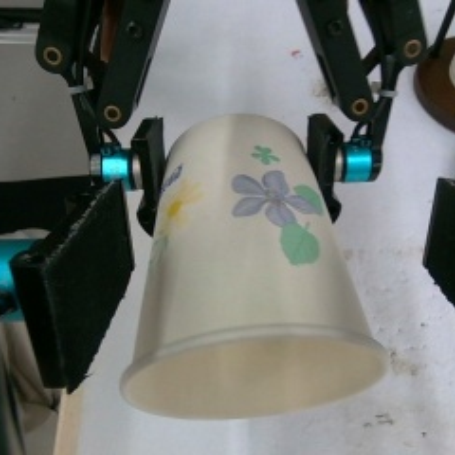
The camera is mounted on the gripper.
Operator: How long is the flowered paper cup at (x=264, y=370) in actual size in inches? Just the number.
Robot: 3.4
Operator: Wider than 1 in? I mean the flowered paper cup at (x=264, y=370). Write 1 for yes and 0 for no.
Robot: 1
